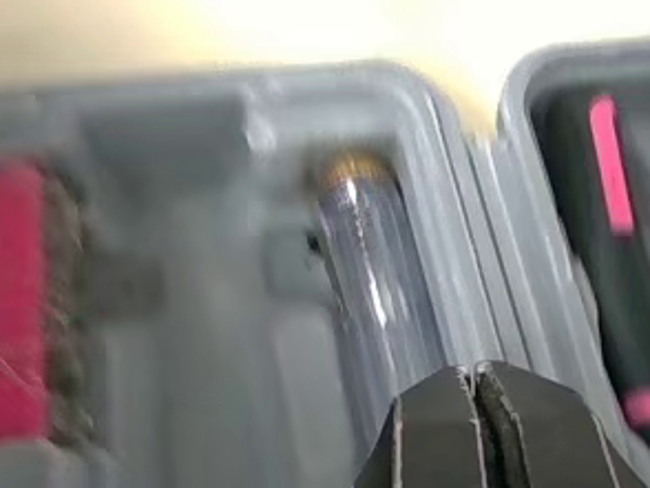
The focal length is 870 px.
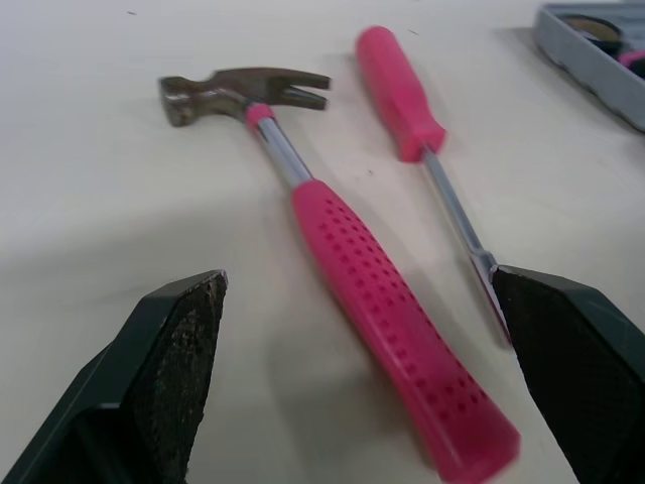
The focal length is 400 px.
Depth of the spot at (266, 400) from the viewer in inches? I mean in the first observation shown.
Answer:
5.1 inches
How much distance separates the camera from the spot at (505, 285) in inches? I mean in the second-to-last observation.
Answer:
5.0 inches
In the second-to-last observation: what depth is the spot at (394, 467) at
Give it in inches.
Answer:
2.7 inches
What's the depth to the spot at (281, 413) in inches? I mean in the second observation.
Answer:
4.0 inches
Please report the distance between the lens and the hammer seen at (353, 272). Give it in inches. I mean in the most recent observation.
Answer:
4.6 inches
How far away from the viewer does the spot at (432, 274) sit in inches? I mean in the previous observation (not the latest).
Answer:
5.1 inches
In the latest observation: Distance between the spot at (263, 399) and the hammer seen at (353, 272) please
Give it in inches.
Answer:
1.7 inches
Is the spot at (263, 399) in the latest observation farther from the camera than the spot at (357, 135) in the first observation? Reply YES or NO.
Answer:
NO
